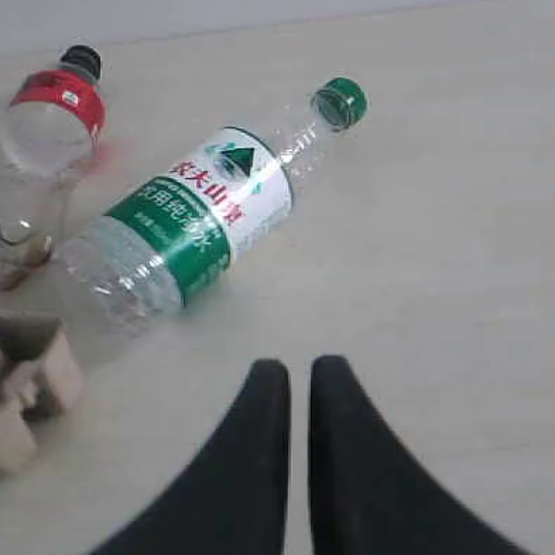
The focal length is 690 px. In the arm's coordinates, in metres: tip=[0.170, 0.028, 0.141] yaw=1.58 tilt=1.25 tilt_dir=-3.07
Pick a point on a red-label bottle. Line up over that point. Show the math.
Red-label bottle: at (28, 178)
Going straight down, the gripper lands: below the picture
Error right in the picture ≈ -0.199 m
Error up in the picture ≈ 0.298 m
Picture right, in the arm's axes = (cos(yaw), sin(yaw)) = (cos(1.58), sin(1.58)) = (-0.009, 1.000)
Picture up, in the arm's axes = (-sin(yaw), cos(yaw)) = (-1.000, -0.009)
Move = error right × picture right + error up × picture up = -0.199 × (-0.009, 1.000) + 0.298 × (-1.000, -0.009) = (-0.296, -0.202) m
Target = tip + move = (0.170, 0.028) + (-0.296, -0.202) = (-0.126, -0.174) m
Distance to move = √((-0.296)² + (-0.202)²) = 0.358 m
Lined up already (within 0.02 m)? 0.358 ≥ 0.02, so no
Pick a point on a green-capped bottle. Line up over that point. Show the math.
Green-capped bottle: at (198, 215)
Going straight down, the gripper lands: below the picture
Error right in the picture ≈ -0.069 m
Error up in the picture ≈ 0.205 m
Picture right, in the arm's axes = (cos(yaw), sin(yaw)) = (cos(1.58), sin(1.58)) = (-0.009, 1.000)
Picture up, in the arm's axes = (-sin(yaw), cos(yaw)) = (-1.000, -0.009)
Move = error right × picture right + error up × picture up = -0.069 × (-0.009, 1.000) + 0.205 × (-1.000, -0.009) = (-0.204, -0.071) m
Target = tip + move = (0.170, 0.028) + (-0.204, -0.071) = (-0.034, -0.043) m
Distance to move = √((-0.204)² + (-0.071)²) = 0.216 m
Lined up already (within 0.02 m)? 0.216 ≥ 0.02, so no
